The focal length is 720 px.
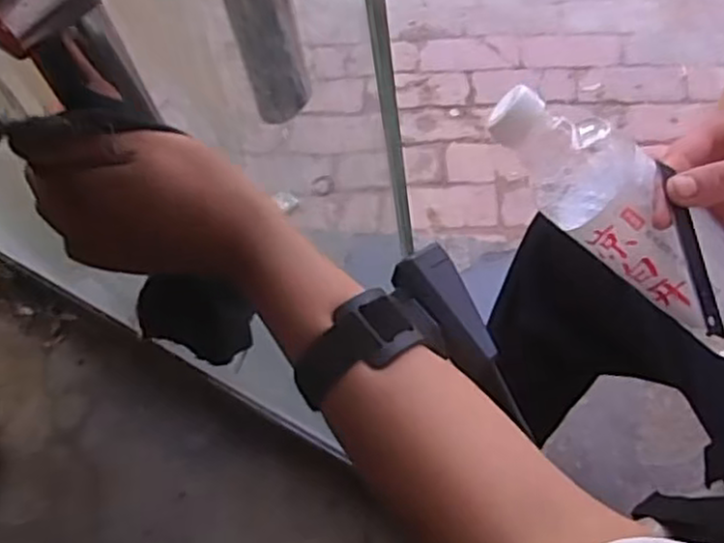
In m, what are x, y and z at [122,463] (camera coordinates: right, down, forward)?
(-0.376, 0.305, 1.151)

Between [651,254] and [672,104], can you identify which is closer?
[651,254]

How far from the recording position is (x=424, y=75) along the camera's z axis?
1.812 metres

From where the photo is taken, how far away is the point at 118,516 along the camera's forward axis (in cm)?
110.6

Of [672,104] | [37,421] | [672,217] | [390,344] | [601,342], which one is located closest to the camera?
[390,344]

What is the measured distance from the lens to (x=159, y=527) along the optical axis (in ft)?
3.586

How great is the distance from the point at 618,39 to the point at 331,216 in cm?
86.6

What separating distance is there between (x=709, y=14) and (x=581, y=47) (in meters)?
0.346

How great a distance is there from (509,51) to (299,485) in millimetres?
1218

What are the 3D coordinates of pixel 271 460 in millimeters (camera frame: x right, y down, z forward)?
(-140, 297, 1124)

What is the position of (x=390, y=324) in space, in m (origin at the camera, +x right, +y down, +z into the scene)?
(0.014, 0.025, 0.335)

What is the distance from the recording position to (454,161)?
1630 millimetres

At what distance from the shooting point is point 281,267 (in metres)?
0.354

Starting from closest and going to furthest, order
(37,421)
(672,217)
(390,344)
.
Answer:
(390,344), (672,217), (37,421)

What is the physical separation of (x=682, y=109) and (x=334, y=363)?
1530 millimetres

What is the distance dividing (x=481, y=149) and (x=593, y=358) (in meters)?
0.986

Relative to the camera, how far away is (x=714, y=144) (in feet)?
1.317

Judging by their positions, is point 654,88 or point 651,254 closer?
point 651,254

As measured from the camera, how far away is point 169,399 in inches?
47.44

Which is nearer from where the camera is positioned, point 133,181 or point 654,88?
point 133,181

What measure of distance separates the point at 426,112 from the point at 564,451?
0.944 metres

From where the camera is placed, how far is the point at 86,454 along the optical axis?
3.809 feet

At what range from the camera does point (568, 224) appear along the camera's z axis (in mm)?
429
